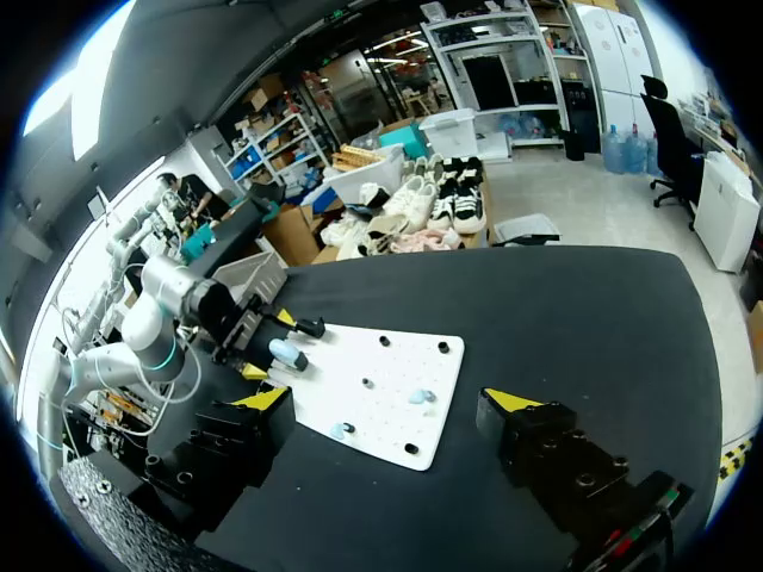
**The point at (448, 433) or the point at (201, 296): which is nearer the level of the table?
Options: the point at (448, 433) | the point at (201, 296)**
the point at (448, 433)

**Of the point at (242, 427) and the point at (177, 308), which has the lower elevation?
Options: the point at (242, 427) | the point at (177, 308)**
the point at (177, 308)

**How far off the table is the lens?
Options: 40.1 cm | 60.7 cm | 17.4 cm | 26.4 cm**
26.4 cm

